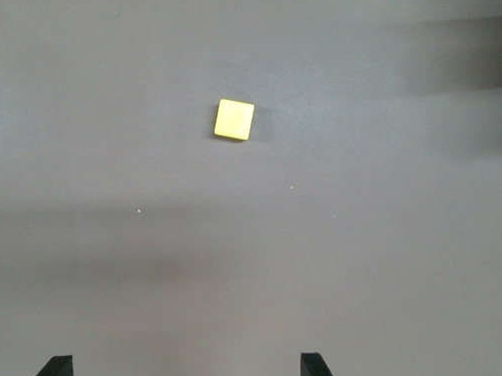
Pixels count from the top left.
The width of the block is 5 cm.
The distance between the camera and the block comes out to 55 cm.
